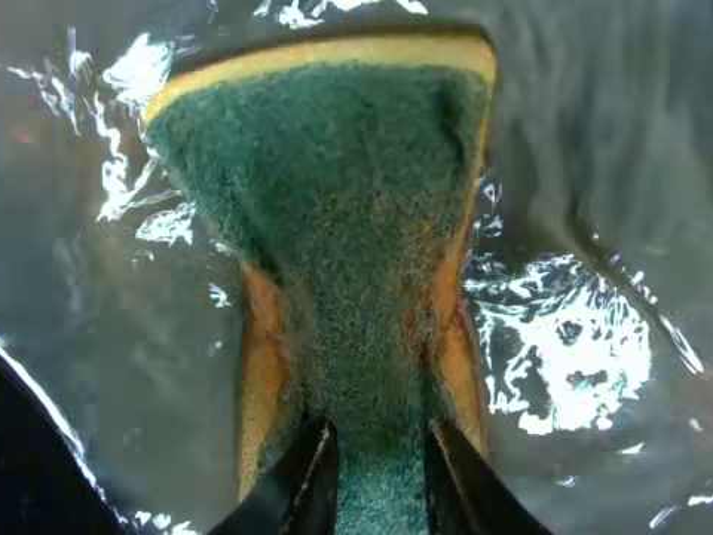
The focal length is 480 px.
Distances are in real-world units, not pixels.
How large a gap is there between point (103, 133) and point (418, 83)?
0.207 ft

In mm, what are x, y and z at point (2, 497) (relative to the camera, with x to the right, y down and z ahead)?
(-80, 52, 112)

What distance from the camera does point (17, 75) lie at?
0.10 m

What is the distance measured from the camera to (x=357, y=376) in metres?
0.09

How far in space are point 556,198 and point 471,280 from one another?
0.079ft

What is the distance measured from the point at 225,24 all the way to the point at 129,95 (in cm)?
2.3

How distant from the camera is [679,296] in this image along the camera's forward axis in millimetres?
101

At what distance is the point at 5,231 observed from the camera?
10.6 cm

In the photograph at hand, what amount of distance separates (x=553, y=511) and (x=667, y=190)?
8.2 cm

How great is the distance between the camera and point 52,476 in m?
0.12

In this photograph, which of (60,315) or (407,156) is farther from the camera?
(60,315)

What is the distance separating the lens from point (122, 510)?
126 millimetres

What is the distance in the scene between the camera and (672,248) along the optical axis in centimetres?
9.8

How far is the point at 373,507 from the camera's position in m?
0.10

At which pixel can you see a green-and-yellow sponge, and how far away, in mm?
[342, 223], 93 mm

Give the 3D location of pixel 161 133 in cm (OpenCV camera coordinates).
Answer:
(-3.8, -2.6, 9.6)
